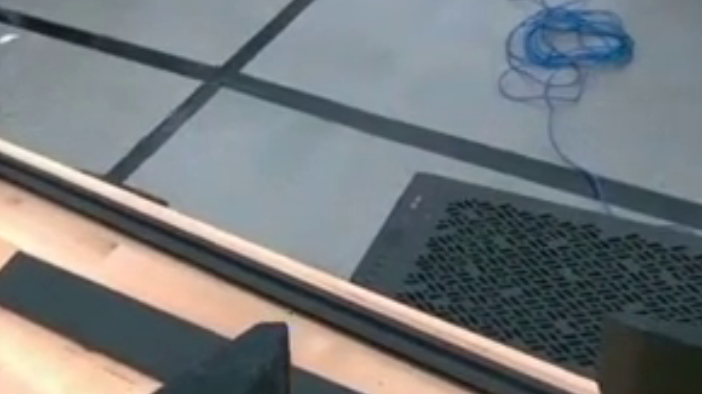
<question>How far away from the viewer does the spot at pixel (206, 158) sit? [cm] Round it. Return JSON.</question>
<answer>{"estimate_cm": 208}</answer>
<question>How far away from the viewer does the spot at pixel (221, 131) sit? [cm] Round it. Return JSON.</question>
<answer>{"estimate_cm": 214}</answer>
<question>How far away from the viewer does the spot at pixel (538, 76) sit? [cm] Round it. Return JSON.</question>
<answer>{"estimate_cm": 205}</answer>
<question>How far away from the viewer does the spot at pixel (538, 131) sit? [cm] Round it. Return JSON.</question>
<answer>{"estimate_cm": 191}</answer>
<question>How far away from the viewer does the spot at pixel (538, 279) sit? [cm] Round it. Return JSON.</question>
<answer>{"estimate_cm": 91}</answer>
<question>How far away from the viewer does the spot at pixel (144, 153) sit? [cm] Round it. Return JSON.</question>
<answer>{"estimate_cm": 214}</answer>
